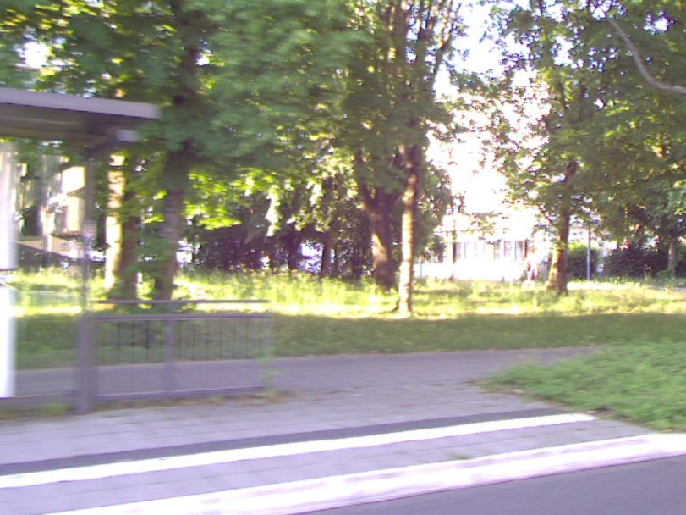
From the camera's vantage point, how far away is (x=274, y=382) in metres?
8.81

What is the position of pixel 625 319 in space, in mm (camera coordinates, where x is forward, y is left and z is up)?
(16615, -5656, -1199)

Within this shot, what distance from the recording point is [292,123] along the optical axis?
14291 millimetres

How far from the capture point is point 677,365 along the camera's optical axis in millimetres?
8936

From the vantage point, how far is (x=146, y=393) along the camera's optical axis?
7849 millimetres

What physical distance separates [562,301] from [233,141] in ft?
45.0

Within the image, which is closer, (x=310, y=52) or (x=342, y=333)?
(x=310, y=52)

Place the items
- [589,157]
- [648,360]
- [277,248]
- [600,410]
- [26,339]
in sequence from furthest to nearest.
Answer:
[277,248]
[589,157]
[26,339]
[648,360]
[600,410]

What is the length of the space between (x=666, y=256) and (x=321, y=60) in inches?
1749

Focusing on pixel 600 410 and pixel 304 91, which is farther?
pixel 304 91

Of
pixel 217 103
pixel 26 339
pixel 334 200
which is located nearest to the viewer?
pixel 217 103

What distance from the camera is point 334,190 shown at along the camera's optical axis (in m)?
36.3

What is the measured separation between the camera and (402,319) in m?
16.8

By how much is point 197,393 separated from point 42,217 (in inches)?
1272

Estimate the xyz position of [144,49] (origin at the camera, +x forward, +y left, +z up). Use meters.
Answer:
(11.14, 2.65, 2.67)

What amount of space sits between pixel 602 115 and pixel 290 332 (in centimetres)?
668

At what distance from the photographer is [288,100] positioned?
9.30 m

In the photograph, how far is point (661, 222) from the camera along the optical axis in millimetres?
48640

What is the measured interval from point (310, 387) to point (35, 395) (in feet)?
8.70

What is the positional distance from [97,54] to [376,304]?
10.6 meters

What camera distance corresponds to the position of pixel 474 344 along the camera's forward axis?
12.8m

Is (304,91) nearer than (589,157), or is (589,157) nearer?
(304,91)

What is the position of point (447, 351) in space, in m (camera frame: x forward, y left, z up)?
(11.55, -1.46, -1.26)
